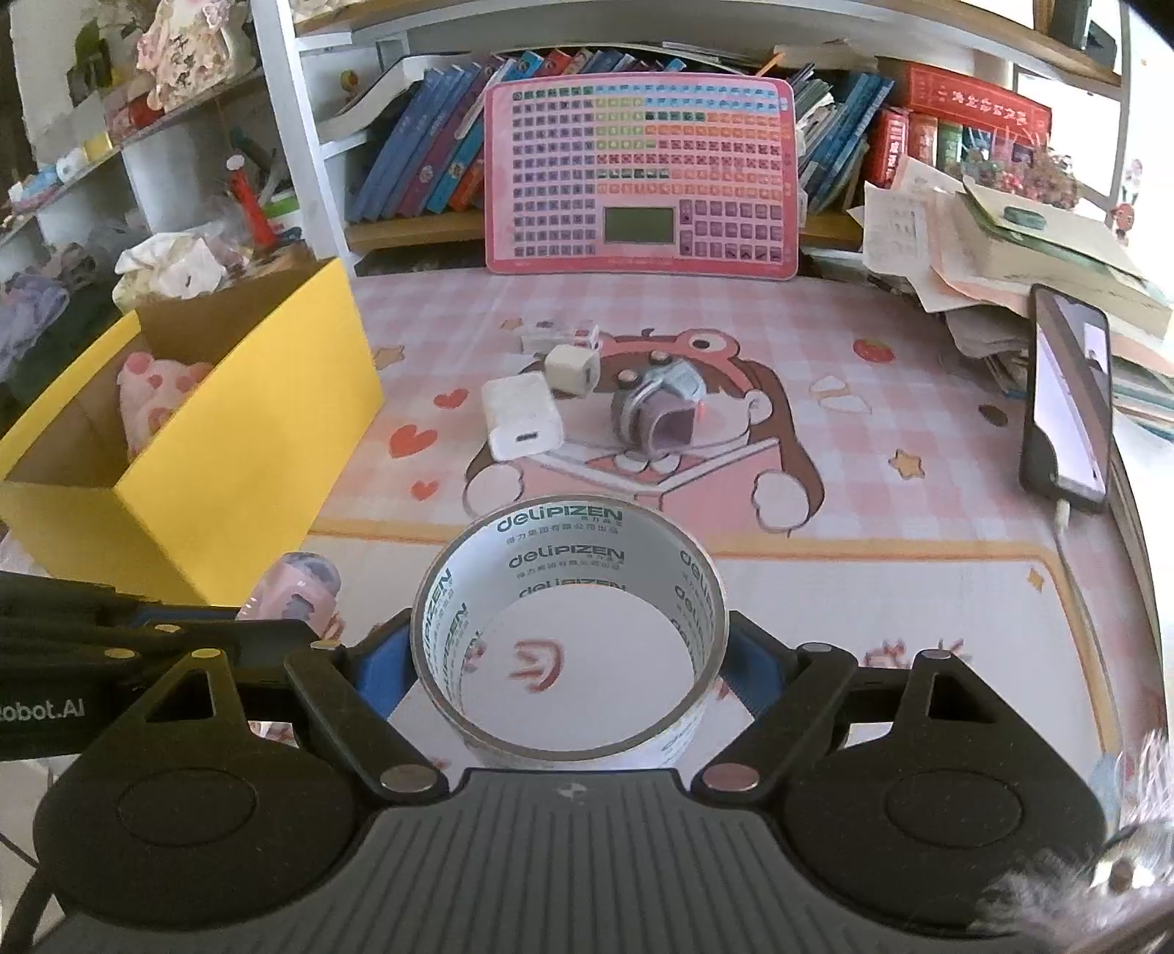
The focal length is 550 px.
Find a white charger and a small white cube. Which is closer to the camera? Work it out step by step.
White charger: at (523, 420), depth ~ 31.9 cm
Small white cube: at (573, 371), depth ~ 36.3 cm
Compare the depths: 31.9 < 36.3
Closer to the camera: white charger
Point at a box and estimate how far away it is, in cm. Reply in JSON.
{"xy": [243, 448], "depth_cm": 24.6}
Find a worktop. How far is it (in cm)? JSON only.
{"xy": [881, 588], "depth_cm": 24.3}
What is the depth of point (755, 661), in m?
0.105
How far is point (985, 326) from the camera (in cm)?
31.9
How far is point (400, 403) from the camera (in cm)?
39.3
